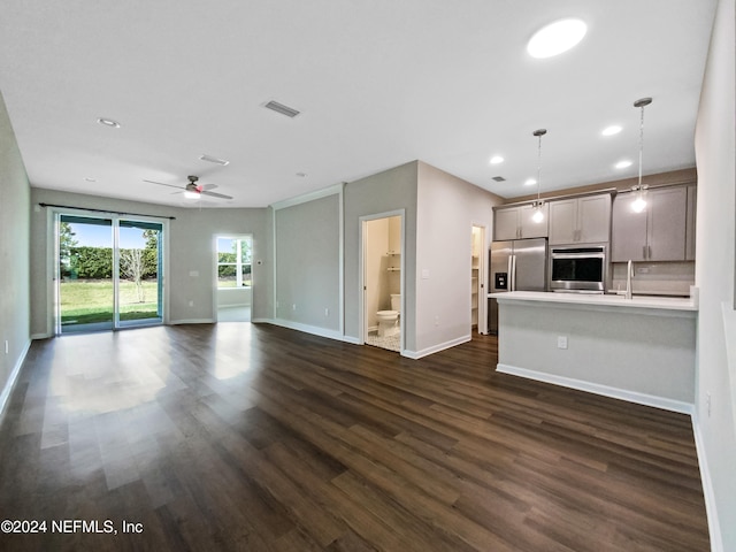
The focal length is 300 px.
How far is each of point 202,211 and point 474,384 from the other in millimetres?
7119

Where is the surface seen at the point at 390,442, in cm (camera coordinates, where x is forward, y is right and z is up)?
(221, 16, -122)

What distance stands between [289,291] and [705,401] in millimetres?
6239

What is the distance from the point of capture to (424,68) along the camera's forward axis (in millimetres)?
2258

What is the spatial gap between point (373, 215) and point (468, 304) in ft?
7.61

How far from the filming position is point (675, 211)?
448cm

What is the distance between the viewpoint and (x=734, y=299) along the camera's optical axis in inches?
42.4

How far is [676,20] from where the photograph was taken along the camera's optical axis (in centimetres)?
181

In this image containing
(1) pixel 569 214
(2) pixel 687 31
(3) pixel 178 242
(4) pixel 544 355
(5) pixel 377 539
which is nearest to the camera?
(5) pixel 377 539

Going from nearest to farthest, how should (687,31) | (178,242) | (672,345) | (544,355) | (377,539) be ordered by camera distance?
(377,539) → (687,31) → (672,345) → (544,355) → (178,242)

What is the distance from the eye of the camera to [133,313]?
6.89 metres

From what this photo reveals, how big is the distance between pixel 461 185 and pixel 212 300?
6.29 m

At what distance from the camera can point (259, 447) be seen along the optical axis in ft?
7.02

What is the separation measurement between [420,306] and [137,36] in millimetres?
3802

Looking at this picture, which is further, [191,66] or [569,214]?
[569,214]

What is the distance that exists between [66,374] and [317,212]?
4273mm

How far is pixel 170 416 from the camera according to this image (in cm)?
257

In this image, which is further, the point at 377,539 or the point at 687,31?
the point at 687,31

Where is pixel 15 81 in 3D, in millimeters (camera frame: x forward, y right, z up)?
(2381, -2773, 1533)

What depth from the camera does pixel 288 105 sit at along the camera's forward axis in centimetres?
277

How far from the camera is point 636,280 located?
5.02 metres

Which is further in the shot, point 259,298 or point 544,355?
point 259,298

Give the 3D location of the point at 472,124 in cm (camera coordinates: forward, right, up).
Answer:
(314, 108, 157)
